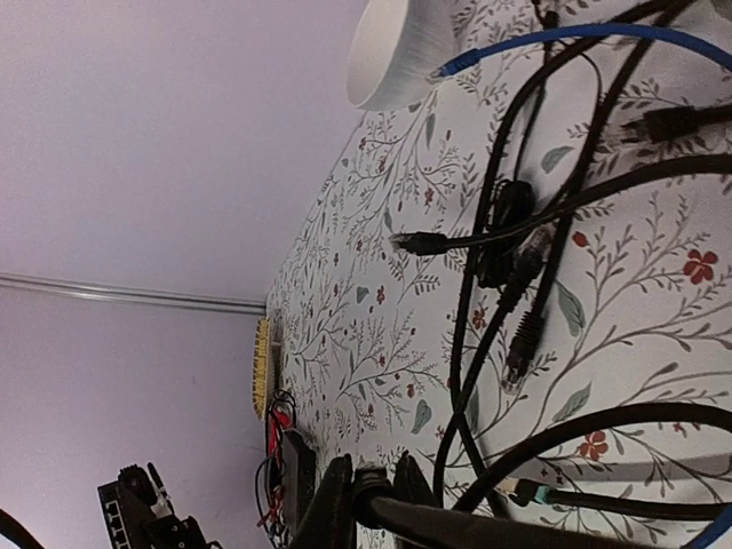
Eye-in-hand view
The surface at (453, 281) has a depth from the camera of 0.26 m.
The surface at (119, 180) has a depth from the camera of 0.50 m.
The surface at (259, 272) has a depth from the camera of 0.83 m.
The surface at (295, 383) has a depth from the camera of 0.62 m.
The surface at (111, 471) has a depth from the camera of 0.67 m.
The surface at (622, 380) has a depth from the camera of 0.14 m.
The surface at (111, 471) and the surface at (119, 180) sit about 0.65 m from each other.
